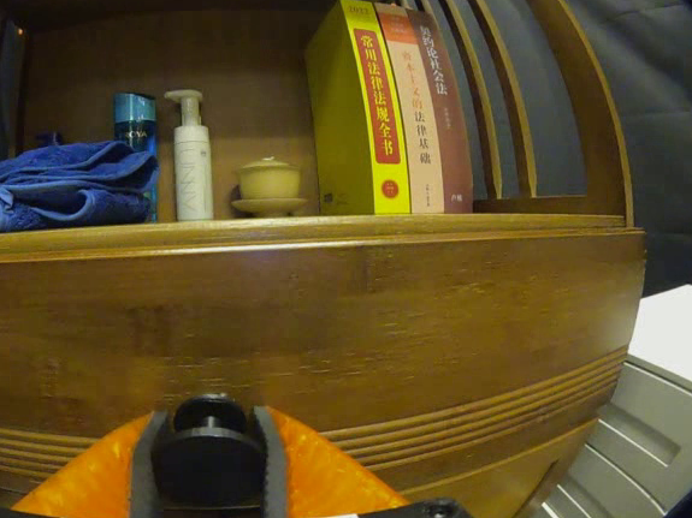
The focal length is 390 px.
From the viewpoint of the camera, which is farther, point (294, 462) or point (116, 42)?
point (116, 42)

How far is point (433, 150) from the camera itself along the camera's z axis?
39.4 centimetres

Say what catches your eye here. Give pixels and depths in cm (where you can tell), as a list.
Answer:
- white pump bottle [191, 158]: 45.3 cm
- round dark drawer knob [208, 458]: 10.3 cm
- folded blue towel [40, 189]
- saucer [268, 208]: 46.3 cm
- blue bottle [135, 121]: 40.5 cm

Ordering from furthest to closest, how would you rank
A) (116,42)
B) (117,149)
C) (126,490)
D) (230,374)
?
1. (116,42)
2. (117,149)
3. (230,374)
4. (126,490)

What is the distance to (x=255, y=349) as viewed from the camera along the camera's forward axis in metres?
0.154

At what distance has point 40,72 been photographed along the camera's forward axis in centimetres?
38.8

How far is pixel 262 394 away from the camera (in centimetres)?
15.6

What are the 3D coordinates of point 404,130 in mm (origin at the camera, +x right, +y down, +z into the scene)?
(70, -149, 381)

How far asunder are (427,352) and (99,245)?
0.160 metres

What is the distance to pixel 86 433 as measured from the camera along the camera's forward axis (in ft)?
0.430

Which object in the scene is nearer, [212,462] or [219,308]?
[212,462]

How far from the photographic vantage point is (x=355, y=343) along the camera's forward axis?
16.9cm

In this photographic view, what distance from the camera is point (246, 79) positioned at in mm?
502

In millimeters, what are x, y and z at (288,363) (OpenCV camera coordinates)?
(-23, 51, 159)

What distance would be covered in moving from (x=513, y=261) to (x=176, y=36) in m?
0.567

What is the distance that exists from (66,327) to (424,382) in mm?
169

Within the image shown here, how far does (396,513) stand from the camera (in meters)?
0.074

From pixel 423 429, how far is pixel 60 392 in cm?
18.1
